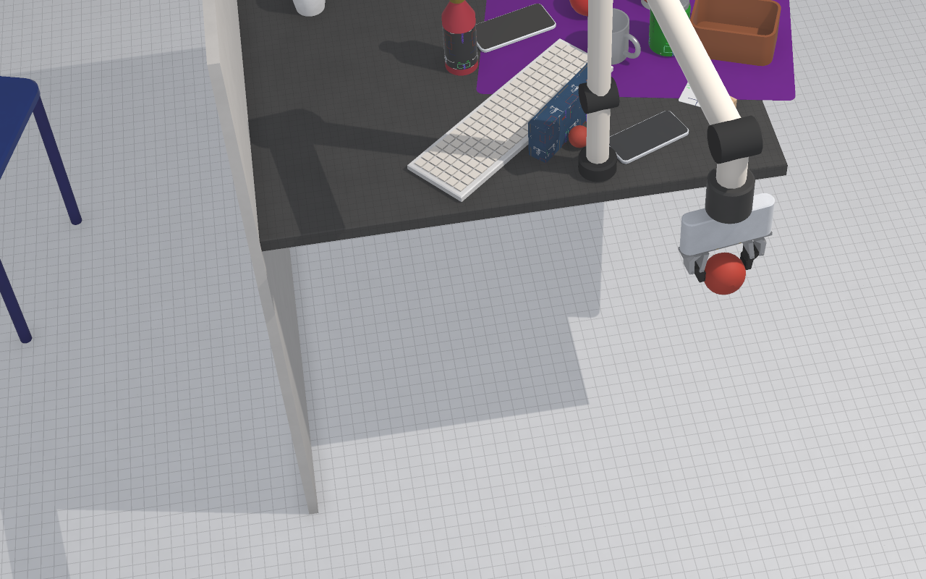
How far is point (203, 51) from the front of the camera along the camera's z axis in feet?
14.720

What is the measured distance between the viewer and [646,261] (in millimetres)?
3918

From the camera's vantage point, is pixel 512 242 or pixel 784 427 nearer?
pixel 784 427

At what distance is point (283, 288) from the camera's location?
3.417 m

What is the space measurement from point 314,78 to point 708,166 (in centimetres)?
77.2

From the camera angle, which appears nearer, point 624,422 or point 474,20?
point 474,20

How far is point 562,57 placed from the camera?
3089 millimetres

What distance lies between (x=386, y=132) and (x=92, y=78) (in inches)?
66.78

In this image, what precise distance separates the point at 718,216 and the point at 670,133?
0.779m

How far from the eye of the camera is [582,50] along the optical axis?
3.104 meters

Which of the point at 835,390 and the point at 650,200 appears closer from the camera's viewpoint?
the point at 835,390

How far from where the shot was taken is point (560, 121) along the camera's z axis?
2.905 metres

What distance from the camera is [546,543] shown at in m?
3.430

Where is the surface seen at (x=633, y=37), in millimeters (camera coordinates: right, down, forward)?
(318, -470, 3040)

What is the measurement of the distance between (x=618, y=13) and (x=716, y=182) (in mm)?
976

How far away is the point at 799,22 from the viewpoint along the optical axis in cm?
444.0

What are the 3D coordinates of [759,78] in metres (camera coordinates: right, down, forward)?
(0.554, -0.394, 3.050)
